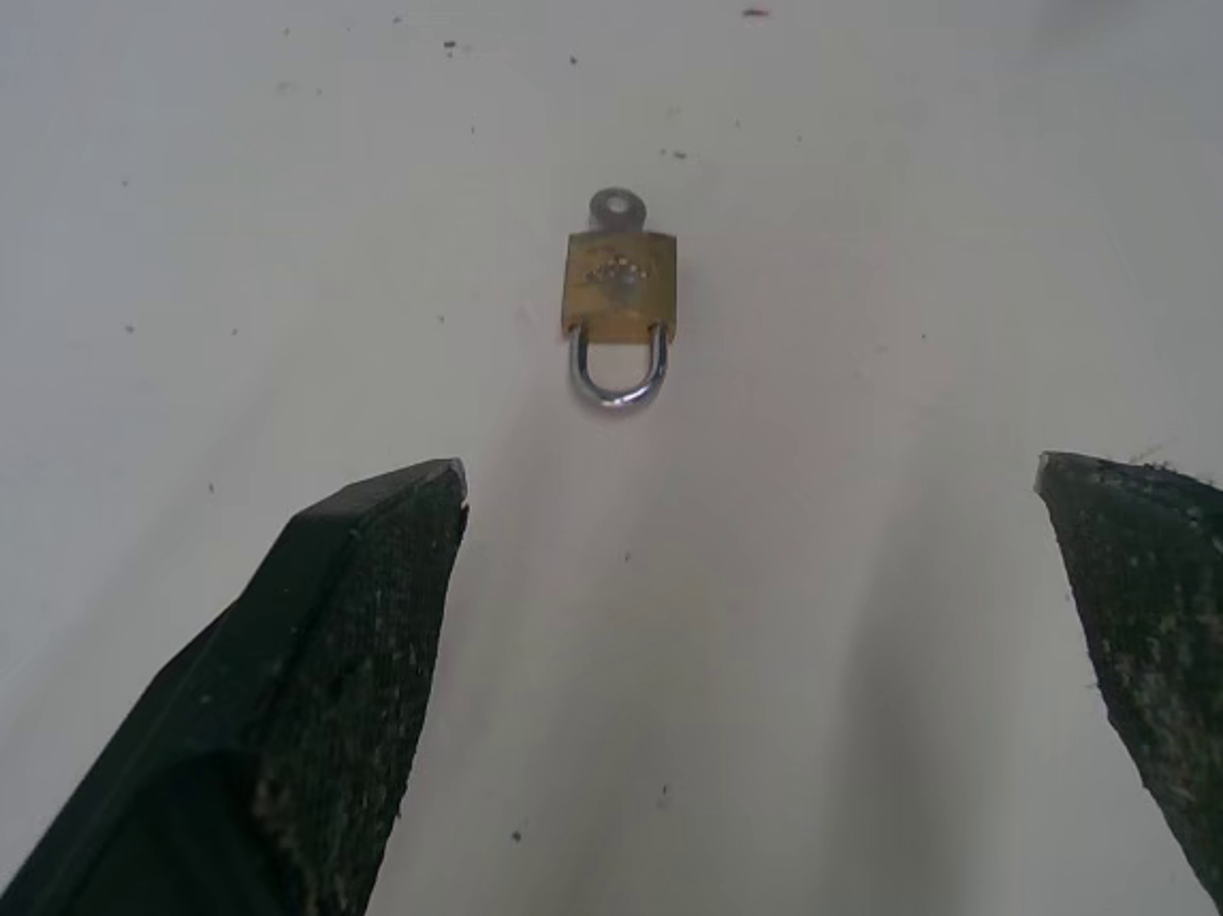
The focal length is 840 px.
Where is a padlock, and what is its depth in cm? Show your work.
Pixel: (620, 265)
Edge pixels: (564, 298), (675, 298)
Apparent size = 675 - 564 = 111 px
Physical size ~ 2.3 cm
Depth = focal length * physical size / apparent size = 840 * 2.3 / 111 = 17.4 cm
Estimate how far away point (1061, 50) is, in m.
0.222
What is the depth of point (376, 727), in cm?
7.4
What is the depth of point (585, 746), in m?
0.135
